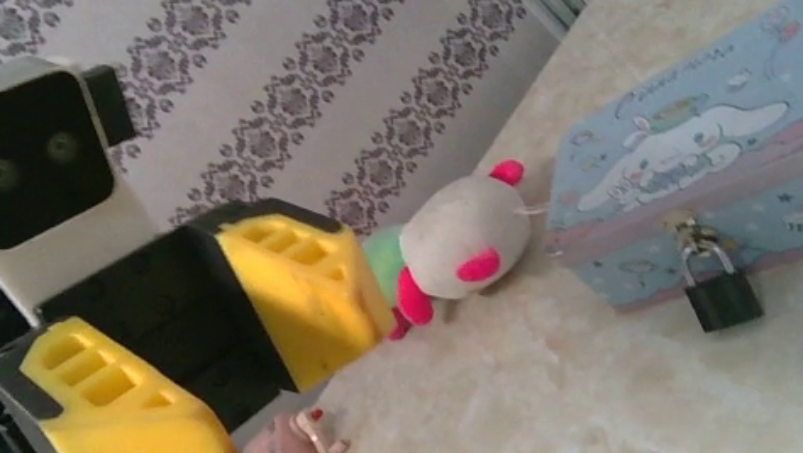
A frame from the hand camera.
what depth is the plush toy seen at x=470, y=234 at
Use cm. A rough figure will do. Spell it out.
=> Fifty-five centimetres.
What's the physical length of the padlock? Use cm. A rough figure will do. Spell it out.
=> Five centimetres.
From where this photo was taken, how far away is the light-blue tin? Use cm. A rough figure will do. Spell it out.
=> Thirty-four centimetres.
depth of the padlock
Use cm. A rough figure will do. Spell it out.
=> Thirty-seven centimetres.
